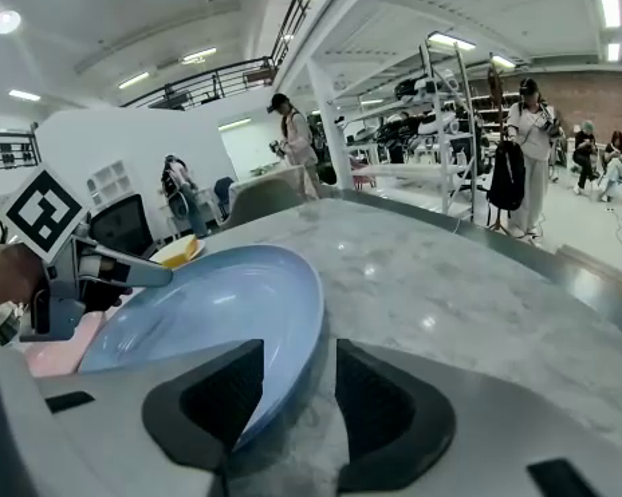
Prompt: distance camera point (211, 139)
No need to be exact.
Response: Roughly 3.2 meters.

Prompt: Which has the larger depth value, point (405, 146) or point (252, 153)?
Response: Point (252, 153).

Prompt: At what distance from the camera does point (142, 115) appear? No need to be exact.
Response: Roughly 2.5 meters.

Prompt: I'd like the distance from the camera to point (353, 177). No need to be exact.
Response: Roughly 3.4 meters.

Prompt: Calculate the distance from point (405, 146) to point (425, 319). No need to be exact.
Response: Roughly 2.3 meters.

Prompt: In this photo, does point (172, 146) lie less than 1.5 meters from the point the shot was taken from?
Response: No.

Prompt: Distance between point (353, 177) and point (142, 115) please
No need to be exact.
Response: Roughly 4.0 meters.

